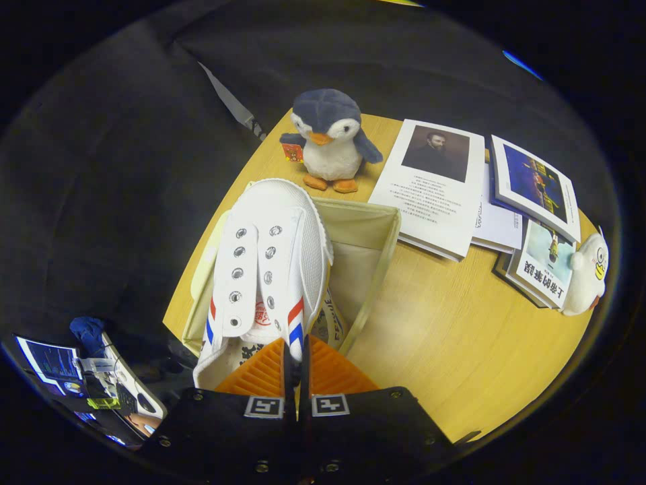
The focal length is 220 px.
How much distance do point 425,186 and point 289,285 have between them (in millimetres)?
288

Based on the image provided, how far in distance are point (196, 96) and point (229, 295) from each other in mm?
876

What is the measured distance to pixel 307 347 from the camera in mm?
115

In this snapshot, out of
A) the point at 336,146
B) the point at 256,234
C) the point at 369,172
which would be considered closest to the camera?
the point at 256,234

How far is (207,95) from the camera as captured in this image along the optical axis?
563mm

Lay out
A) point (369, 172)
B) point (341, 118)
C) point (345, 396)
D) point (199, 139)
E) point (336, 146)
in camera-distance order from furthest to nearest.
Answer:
point (199, 139) > point (369, 172) > point (336, 146) > point (341, 118) > point (345, 396)

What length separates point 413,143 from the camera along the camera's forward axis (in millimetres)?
344

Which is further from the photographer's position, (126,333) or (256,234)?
(126,333)

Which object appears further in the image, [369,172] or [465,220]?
[369,172]

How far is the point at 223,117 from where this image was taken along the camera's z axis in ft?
2.266

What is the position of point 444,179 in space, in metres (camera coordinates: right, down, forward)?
(0.199, -0.115, 0.295)

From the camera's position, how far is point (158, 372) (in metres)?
1.037

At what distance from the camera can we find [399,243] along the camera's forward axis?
369 mm

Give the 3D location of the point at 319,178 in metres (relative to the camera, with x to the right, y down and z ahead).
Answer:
(-0.004, -0.152, 0.432)

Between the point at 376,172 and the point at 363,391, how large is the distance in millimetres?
448

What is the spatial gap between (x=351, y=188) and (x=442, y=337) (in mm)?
362

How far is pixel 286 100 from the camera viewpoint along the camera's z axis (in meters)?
0.603

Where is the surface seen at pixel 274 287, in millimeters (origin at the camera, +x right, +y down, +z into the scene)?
(-30, 32, 130)

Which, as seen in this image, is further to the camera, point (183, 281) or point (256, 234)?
point (183, 281)

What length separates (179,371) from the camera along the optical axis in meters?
1.183

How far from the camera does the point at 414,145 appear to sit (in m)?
0.341

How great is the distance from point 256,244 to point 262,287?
0.109 ft

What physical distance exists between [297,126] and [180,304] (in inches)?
20.45
